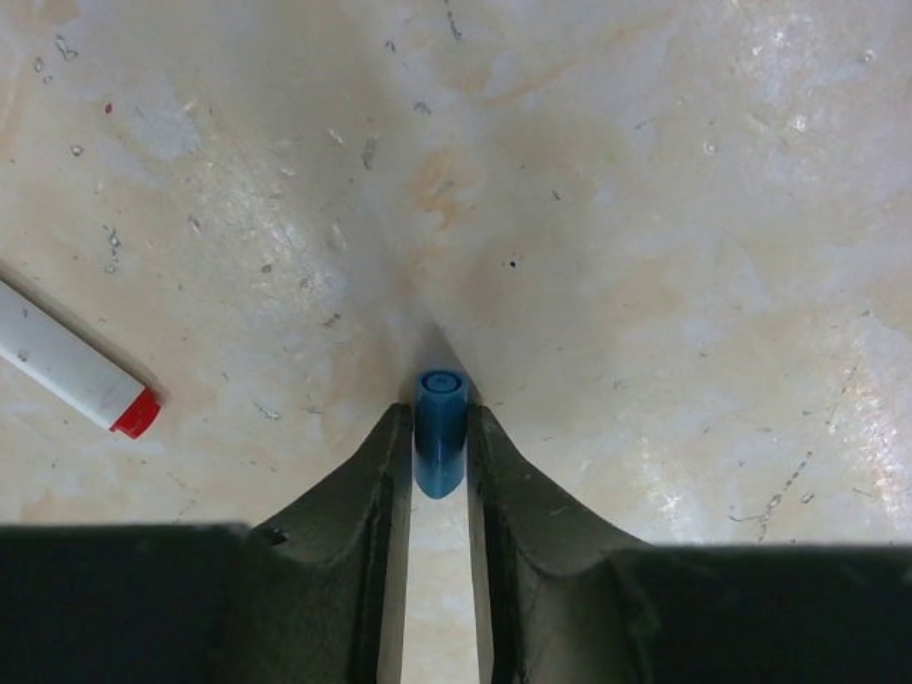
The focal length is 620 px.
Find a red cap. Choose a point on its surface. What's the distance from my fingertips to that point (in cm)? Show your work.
Where the fingertips would meet: at (439, 422), depth ~ 14.9 cm
Red cap: at (137, 419), depth ~ 14.9 cm
Forward = object depth - fingertip depth = 14.9 - 14.9 = 0.0 cm
Right of the fingertips ~ -7.3 cm
Down from the fingertips ~ 0.0 cm
Total distance = sqrt(forward**2 + right**2 + down**2) = sqrt(0.0**2 + (-7.3)**2 + 0.0**2) = 7.3 cm
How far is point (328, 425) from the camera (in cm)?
15.5
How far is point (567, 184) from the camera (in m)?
0.119
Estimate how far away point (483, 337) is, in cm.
13.9
